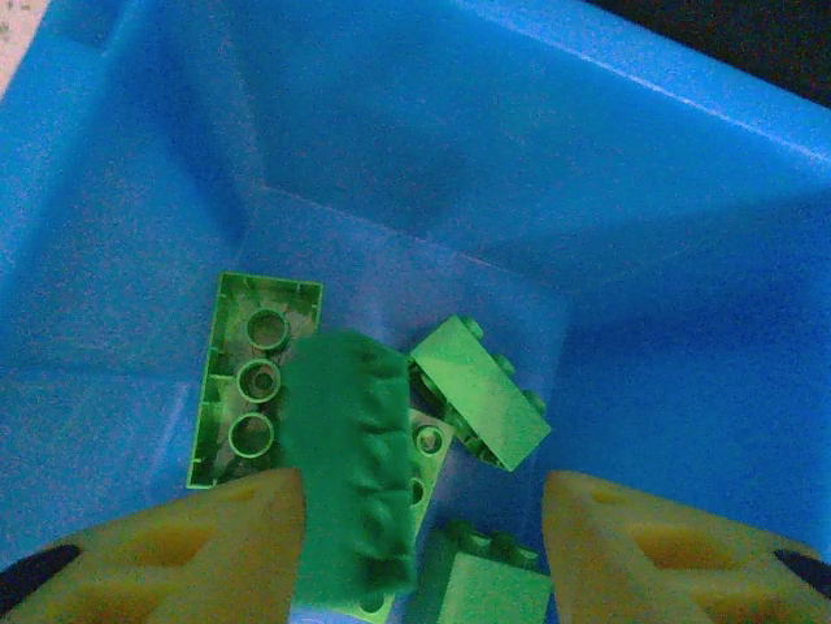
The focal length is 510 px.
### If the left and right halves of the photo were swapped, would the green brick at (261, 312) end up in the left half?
No

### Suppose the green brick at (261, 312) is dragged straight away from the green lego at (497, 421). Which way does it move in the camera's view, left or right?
Left

